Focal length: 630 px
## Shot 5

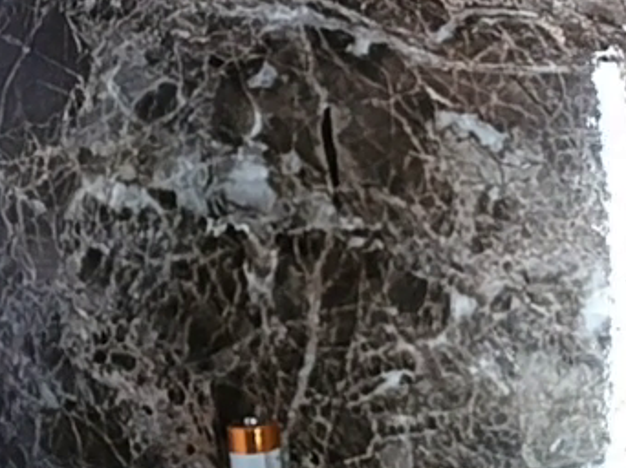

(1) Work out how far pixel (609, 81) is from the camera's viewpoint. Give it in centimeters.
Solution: 13.1 centimeters
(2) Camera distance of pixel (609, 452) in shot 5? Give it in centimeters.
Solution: 12.4 centimeters
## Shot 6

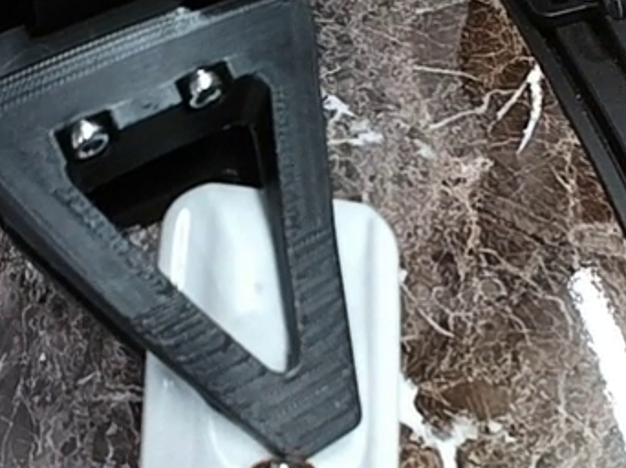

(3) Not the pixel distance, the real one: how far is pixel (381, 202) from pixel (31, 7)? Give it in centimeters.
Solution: 22.1 centimeters
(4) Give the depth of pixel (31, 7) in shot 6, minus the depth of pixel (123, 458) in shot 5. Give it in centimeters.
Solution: -4.4 centimeters
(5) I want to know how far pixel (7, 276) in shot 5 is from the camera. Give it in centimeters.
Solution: 13.4 centimeters
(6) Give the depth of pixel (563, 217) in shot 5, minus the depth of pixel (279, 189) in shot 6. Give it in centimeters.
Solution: 2.5 centimeters
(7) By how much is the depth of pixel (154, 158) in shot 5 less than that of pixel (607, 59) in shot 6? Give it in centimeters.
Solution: 16.4 centimeters
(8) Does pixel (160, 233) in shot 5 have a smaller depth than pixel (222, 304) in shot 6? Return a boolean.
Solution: False
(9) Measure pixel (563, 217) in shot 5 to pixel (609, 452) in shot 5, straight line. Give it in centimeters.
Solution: 5.4 centimeters
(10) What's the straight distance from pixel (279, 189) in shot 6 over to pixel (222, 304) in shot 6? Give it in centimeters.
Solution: 2.2 centimeters
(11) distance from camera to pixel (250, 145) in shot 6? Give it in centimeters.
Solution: 12.1 centimeters
